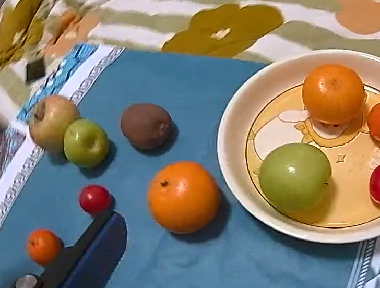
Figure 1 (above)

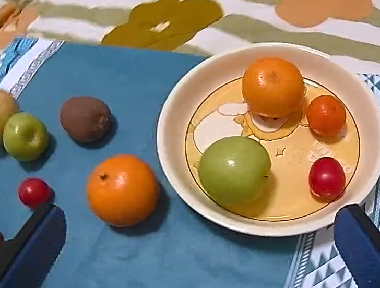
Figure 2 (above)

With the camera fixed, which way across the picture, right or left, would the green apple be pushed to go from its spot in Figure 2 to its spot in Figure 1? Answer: right
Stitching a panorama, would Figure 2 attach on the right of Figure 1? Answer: yes
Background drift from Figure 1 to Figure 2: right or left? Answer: left
